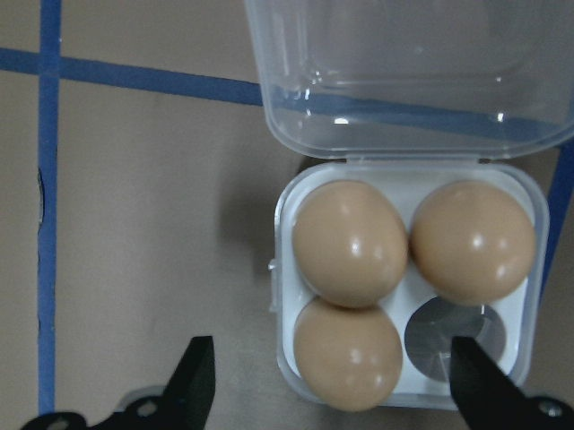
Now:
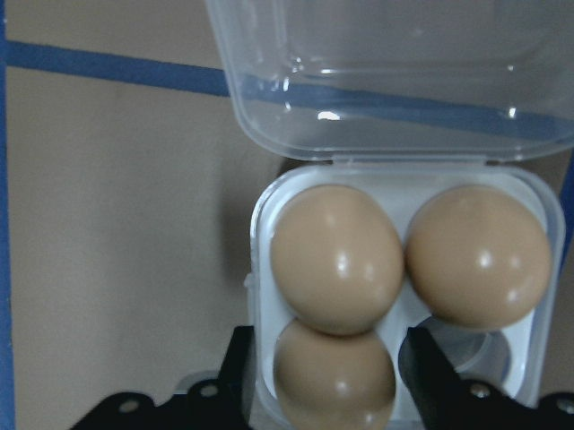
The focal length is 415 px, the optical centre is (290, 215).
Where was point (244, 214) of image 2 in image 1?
[266, 207]
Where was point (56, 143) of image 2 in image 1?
[101, 146]
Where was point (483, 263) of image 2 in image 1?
[477, 246]
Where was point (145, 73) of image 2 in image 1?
[181, 84]
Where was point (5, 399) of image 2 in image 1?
[46, 380]
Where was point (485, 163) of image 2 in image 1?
[478, 161]
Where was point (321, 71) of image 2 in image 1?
[336, 82]
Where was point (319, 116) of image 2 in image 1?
[335, 121]
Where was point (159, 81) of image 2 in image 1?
[193, 91]
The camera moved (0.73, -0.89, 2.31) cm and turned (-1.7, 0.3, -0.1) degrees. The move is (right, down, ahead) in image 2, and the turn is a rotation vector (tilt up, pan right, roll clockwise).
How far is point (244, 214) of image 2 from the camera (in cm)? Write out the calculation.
Same point in image 1: (266, 207)
Lens distortion: small
Corrected for the turn = (266, 207) rotated by (1.7, -0.3, 0.1) degrees = (264, 195)
Parallax in x = 264 − 244 = 20 px
Pixels from centre = 264 − 290 = -26 px
Depth = (focal length × move right − pixels from centre × move ahead) ÷ parallax = (415 × 0.73 − (-26) × 2.31) ÷ 20 = (302.95 − (-60.06)) ÷ 20 = 363.01 ÷ 20 = 18.2 cm
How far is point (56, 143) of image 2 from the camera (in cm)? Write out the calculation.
Same point in image 1: (101, 146)
Lens distortion: small
Corrected for the turn = (101, 146) rotated by (1.7, -0.3, 0.1) degrees = (97, 133)
Parallax in x = 97 − 56 = 41 px
Pixels from centre = 97 − 290 = -193 px
Depth = (focal length × move right − pixels from centre × move ahead) ÷ parallax = (415 × 0.73 − (-193) × 2.31) ÷ 41 = (302.95 − (-445.83)) ÷ 41 = 748.78 ÷ 41 = 18.3 cm
